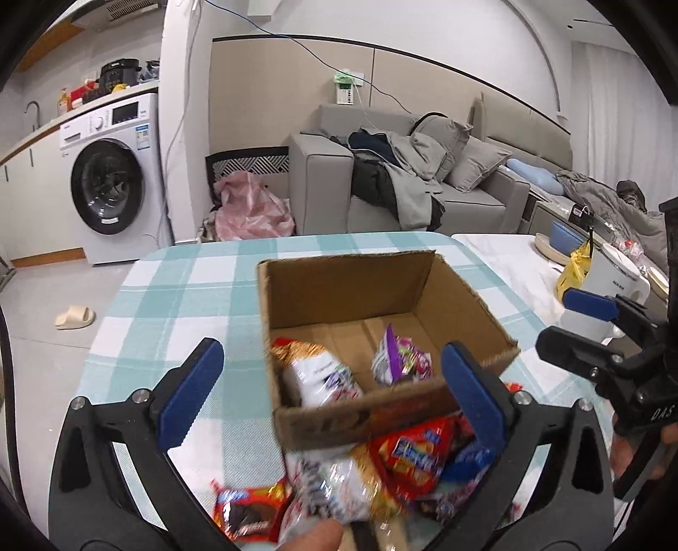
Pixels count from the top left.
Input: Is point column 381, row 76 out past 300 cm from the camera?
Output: No
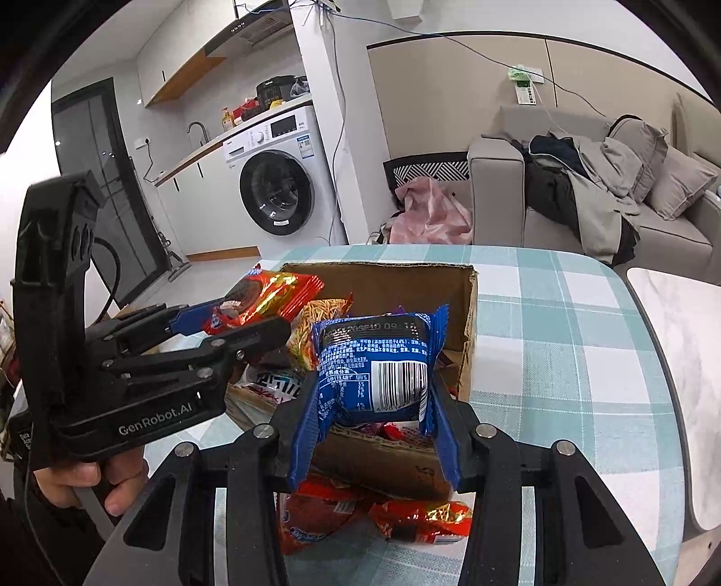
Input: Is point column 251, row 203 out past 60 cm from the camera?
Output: Yes
